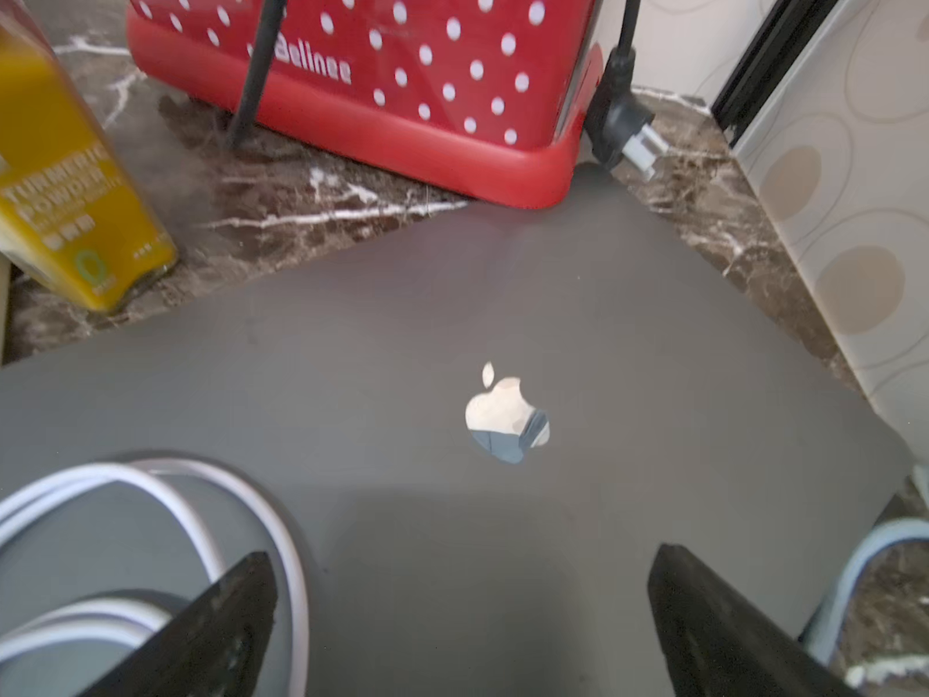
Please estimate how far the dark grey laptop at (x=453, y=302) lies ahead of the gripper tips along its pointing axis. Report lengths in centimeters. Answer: 10.5
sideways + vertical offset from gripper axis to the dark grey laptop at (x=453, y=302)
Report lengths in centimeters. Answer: left: 0.7; up: 2.6
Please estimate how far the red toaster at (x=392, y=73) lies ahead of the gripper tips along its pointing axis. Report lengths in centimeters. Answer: 15.6
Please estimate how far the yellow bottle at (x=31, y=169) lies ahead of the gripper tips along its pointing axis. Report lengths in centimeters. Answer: 6.5
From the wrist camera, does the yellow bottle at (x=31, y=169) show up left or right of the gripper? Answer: left
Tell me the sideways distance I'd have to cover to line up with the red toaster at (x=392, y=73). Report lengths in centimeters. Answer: left: 3.6
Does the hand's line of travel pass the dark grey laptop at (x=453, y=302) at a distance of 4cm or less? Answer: yep
